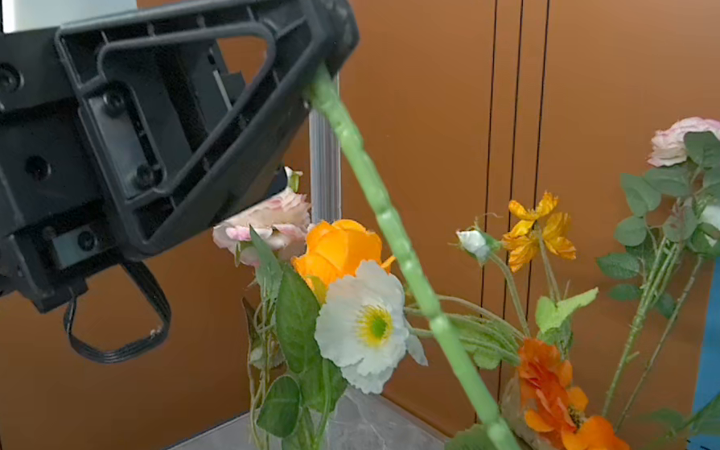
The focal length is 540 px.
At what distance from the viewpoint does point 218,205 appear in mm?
152

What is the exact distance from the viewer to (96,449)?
0.85 metres

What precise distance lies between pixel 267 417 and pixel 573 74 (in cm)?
58.8

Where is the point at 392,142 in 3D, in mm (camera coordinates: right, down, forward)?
(47, -133, 948)

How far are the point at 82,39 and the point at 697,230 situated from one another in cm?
60.7

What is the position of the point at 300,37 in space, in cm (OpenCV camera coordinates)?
(-1.4, -3.9, 12.0)

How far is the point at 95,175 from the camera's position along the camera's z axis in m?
0.15

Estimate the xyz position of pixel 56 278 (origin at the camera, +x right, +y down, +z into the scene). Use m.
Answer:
(-0.089, 0.015, 0.146)

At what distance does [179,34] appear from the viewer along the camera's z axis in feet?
0.41

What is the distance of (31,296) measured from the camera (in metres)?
0.14

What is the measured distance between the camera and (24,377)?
0.75 metres

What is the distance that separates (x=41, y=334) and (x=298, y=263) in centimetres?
59.8

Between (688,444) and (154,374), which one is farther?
(154,374)

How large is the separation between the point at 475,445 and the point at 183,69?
0.796 ft

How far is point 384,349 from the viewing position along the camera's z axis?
1.027 ft

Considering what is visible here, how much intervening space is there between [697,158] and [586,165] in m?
0.18

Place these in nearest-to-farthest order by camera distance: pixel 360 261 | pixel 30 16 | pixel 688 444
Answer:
1. pixel 30 16
2. pixel 360 261
3. pixel 688 444

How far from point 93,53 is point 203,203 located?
49mm

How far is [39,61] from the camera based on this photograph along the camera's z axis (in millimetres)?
135

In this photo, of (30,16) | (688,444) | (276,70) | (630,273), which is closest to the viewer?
(276,70)

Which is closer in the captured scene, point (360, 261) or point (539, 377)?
point (539, 377)

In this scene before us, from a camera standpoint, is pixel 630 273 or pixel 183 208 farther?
pixel 630 273

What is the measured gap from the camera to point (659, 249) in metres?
0.60
